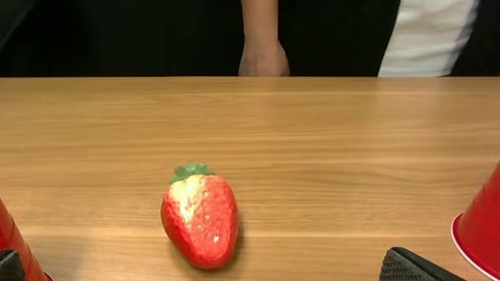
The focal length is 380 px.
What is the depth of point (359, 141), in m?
0.436
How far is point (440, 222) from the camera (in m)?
0.320
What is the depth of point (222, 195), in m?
0.289
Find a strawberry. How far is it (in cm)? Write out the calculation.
Location: (199, 206)
Edges: (161, 218), (237, 214)
Span in pixels = sqrt((237 - 161)^2 + (218 - 214)^2) = 76 px
Real span: about 5.7 cm
Distance = focal length * real span / span in pixels = 380 * 5.7 / 76 = 28.5 cm
